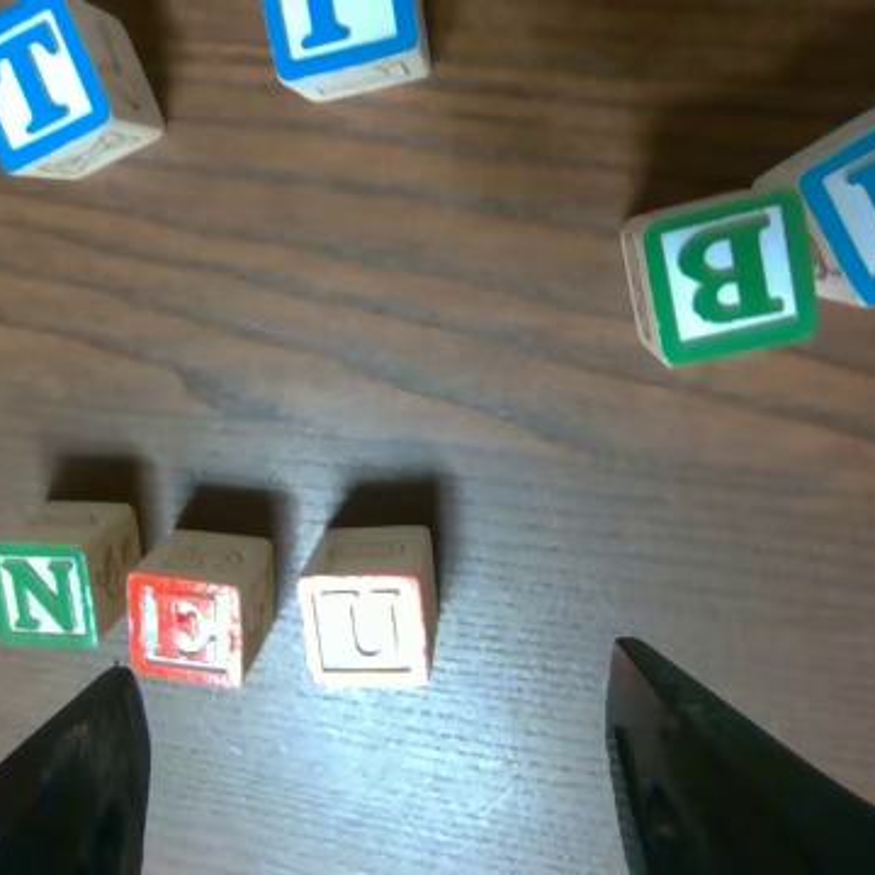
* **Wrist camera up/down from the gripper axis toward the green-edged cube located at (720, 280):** up
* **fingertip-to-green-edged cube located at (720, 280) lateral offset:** right by 2.8 inches
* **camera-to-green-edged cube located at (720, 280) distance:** 6.1 inches
